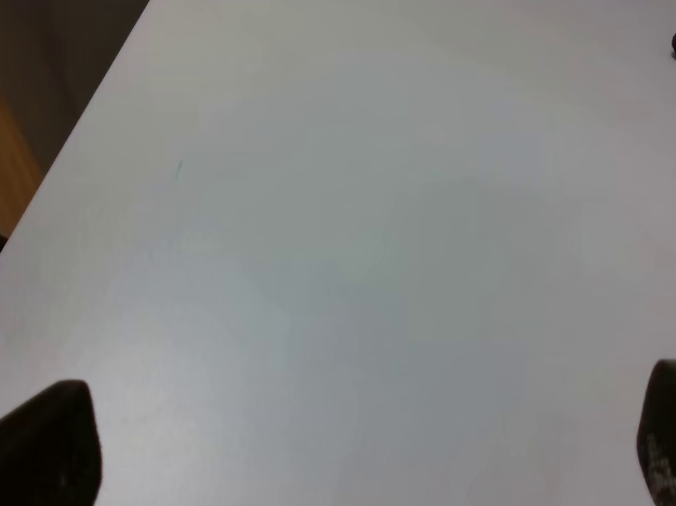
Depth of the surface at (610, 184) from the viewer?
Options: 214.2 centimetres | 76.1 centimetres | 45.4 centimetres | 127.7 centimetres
45.4 centimetres
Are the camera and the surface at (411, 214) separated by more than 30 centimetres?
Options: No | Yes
Yes
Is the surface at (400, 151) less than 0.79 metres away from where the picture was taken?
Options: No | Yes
Yes
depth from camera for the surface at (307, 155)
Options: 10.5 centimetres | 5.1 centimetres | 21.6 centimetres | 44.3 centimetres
44.3 centimetres
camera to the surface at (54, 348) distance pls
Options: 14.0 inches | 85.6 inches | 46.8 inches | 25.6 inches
14.0 inches
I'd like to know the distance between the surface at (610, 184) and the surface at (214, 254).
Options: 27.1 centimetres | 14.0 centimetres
27.1 centimetres
